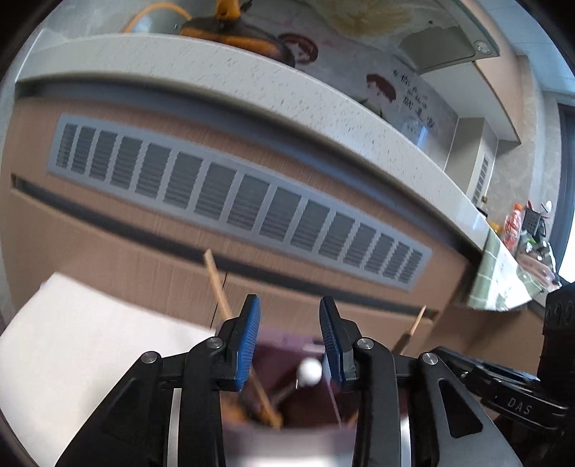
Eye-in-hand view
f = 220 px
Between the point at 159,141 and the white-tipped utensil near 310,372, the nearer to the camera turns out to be the white-tipped utensil near 310,372.
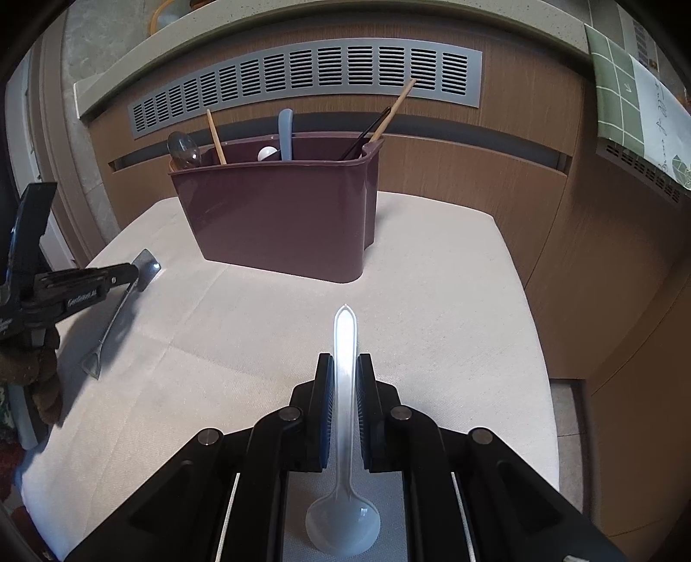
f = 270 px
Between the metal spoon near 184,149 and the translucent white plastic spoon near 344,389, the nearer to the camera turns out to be the translucent white plastic spoon.
